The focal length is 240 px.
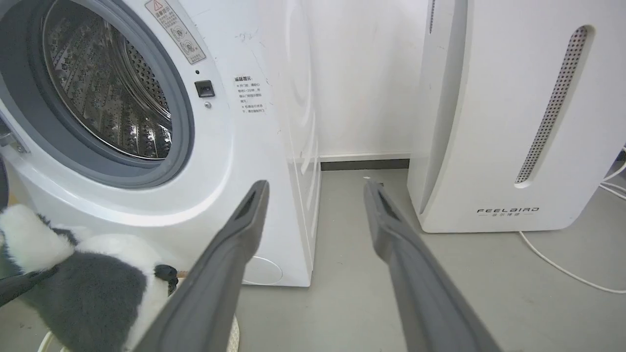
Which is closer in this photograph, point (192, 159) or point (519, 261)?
point (192, 159)

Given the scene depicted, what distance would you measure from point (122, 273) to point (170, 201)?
18.4 centimetres

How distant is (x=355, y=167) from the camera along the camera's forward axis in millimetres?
980

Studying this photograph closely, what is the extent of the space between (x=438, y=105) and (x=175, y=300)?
1.801 feet

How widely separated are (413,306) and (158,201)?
516 millimetres

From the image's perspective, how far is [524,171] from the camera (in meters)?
0.506

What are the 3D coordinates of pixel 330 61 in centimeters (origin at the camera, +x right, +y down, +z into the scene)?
(6.0, -35.0, 75.3)

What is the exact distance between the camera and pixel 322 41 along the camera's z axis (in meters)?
0.722

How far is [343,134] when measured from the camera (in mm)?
896

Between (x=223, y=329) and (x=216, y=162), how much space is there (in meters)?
0.361

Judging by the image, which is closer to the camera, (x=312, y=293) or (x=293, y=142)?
(x=293, y=142)

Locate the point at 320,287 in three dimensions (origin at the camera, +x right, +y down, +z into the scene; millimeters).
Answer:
(20, 277, 582)

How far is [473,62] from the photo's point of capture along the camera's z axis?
39.5 cm

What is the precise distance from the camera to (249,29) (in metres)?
0.264

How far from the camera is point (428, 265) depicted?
0.071 metres

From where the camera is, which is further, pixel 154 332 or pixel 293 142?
pixel 293 142

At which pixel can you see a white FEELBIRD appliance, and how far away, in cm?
(513, 121), 43.9 cm

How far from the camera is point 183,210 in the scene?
46.6 cm
